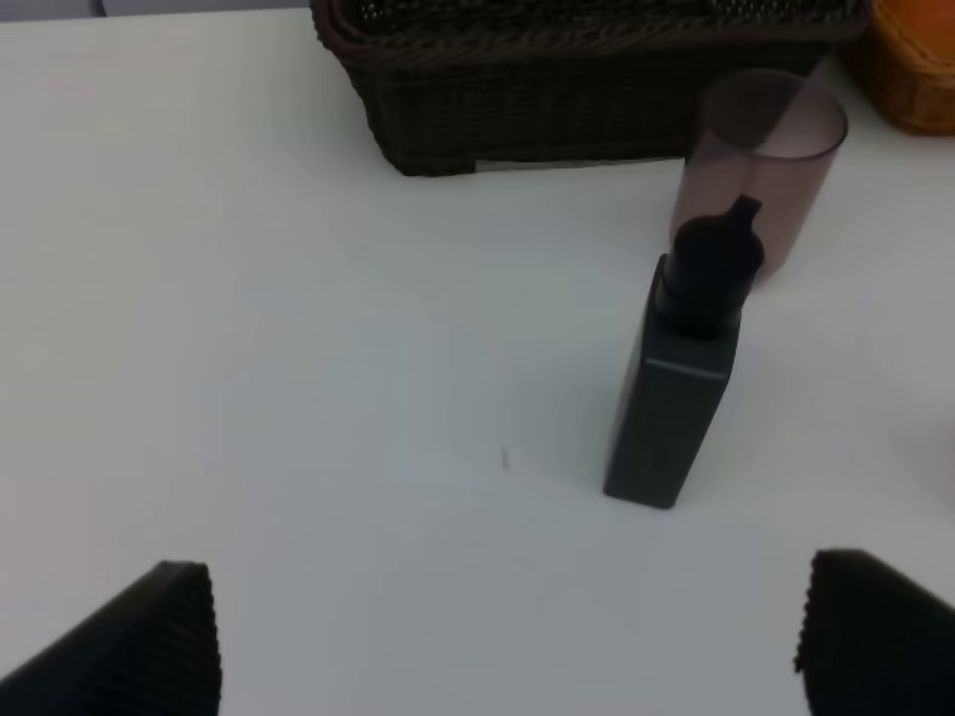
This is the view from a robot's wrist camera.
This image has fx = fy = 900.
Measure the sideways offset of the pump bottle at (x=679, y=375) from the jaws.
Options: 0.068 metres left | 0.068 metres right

0.068 metres right

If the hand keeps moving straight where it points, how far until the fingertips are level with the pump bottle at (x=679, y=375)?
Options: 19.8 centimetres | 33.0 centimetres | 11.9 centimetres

19.8 centimetres

